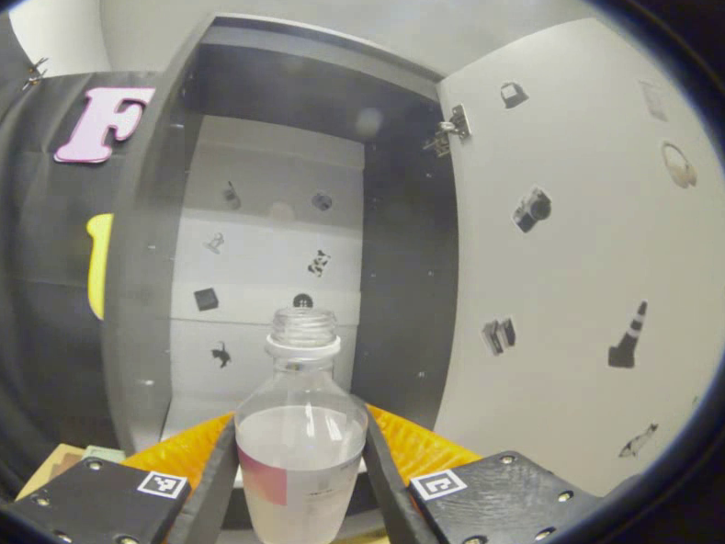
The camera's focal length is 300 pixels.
Give me the depth of the cabinet @ (275, 234).
A. 536 mm
B. 779 mm
A
Judging by depth only, is the spot at pixel (358, 57) nearer to the viewer than the spot at pixel (84, 92)?
A. Yes
B. No
A
What's the distance to the bottle @ (300, 472) from the camera position?
A. 91 mm
B. 196 mm
C. 42 mm
A
Say whether the spot at pixel (528, 241) sits closer to the lens than the spot at pixel (360, 195) does.
A. No
B. Yes
B
distance camera the spot at pixel (398, 167)
A. 288 mm
B. 517 mm
B
depth from camera for the spot at pixel (521, 411)
A. 181 mm
B. 254 mm
B
